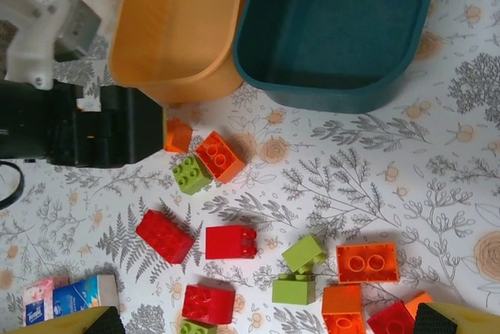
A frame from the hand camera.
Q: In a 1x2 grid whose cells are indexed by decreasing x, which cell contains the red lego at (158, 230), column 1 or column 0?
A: Column 1
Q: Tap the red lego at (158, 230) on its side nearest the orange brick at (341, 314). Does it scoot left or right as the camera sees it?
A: Left
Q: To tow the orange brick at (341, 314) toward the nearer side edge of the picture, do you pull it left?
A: No
